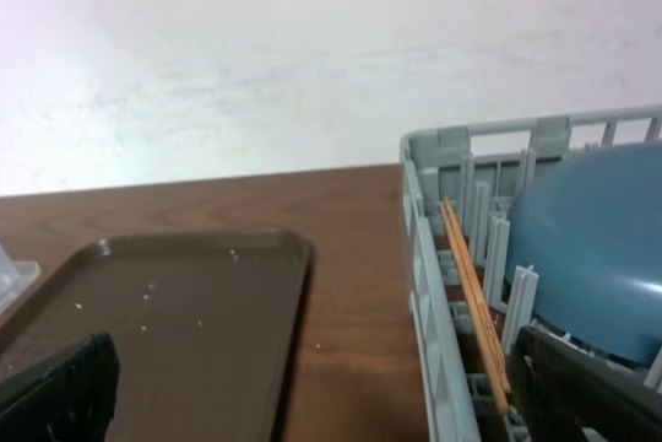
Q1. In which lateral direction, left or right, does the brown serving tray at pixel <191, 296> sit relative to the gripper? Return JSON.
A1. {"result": "left"}

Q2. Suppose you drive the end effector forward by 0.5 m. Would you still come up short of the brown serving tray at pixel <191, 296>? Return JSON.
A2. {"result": false}

